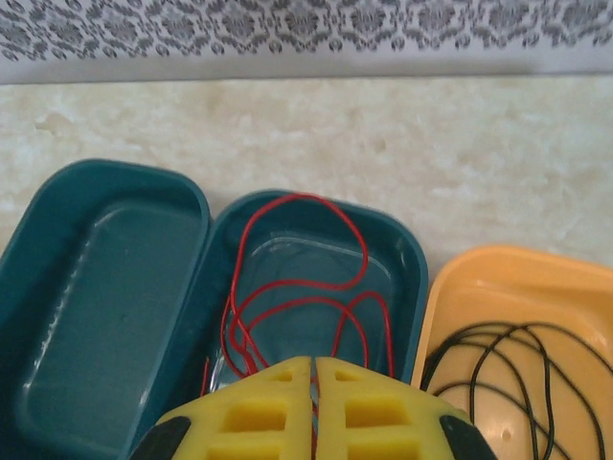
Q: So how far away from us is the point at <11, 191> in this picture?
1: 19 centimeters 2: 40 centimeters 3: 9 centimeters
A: 2
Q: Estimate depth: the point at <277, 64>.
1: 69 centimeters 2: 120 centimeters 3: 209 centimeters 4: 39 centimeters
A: 4
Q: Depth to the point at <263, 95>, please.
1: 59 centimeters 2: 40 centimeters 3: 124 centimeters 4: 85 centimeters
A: 2
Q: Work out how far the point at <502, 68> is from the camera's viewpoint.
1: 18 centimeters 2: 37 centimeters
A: 2
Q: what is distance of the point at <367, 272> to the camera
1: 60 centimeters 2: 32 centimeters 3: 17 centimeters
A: 2
